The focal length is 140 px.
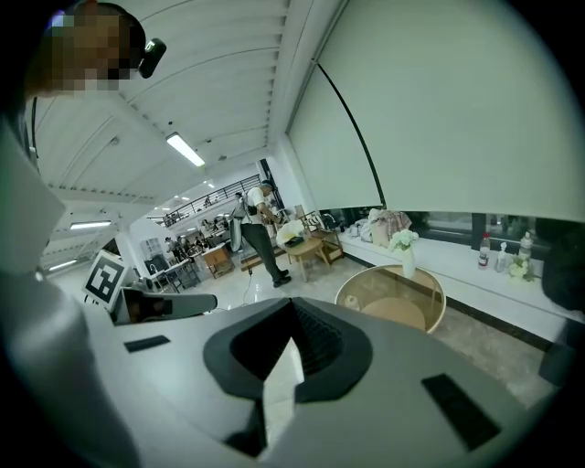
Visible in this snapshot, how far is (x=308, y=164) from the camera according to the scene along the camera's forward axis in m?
2.449

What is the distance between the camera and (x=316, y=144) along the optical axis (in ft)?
6.269

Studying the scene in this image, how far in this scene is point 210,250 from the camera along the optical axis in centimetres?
339.4

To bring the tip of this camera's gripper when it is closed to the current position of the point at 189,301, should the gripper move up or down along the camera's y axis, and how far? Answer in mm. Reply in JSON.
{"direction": "down", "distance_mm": 30}

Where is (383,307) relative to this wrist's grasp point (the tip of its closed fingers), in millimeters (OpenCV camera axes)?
(656, 493, 709)

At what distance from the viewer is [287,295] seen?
5.811 feet

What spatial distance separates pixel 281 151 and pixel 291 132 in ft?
1.545

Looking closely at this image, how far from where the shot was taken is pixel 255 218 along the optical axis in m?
1.835

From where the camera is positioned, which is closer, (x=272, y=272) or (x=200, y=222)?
(x=272, y=272)

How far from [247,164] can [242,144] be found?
639mm

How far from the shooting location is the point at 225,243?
3.831 metres

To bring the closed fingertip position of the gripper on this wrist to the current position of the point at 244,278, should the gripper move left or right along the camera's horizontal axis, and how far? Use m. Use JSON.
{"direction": "left", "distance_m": 1.055}

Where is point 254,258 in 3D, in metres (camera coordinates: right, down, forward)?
(-1.014, 0.718, 3.589)

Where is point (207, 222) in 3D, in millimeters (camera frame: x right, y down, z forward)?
(-2621, -270, 3908)

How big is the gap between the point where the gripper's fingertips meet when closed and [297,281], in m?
2.050

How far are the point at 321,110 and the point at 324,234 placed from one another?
179.2 cm

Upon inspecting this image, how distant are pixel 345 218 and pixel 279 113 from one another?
211.9 centimetres

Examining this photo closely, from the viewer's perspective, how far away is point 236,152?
3.156m

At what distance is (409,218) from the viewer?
1.037 meters

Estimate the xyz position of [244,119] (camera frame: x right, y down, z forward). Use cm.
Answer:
(-89.6, -209.0, 209.7)

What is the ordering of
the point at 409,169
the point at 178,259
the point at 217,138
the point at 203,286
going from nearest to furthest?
the point at 409,169, the point at 217,138, the point at 203,286, the point at 178,259

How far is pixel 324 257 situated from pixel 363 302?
1.110 m

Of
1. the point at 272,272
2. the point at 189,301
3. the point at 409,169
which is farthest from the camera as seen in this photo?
the point at 272,272

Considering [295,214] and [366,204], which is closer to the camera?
[366,204]

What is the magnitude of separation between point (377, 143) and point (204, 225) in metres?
4.534

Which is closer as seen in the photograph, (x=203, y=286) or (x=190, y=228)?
(x=203, y=286)

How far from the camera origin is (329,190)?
86.26 inches
